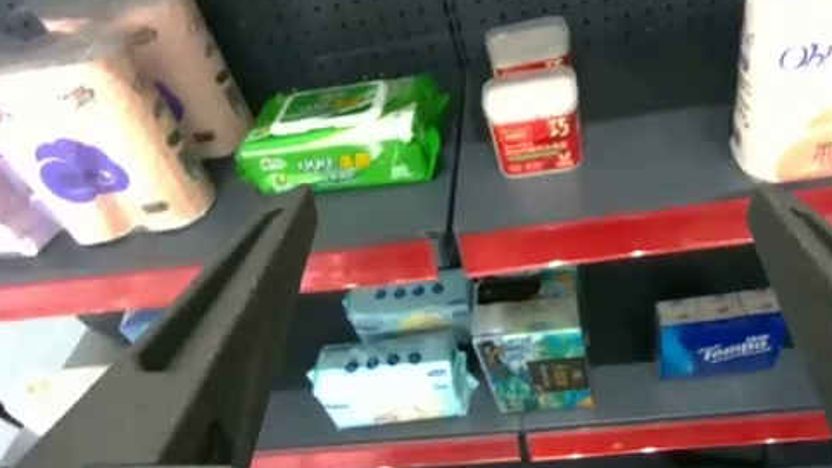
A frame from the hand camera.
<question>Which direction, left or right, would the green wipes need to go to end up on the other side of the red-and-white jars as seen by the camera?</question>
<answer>right</answer>
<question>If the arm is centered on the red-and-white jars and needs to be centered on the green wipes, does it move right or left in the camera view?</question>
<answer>left</answer>
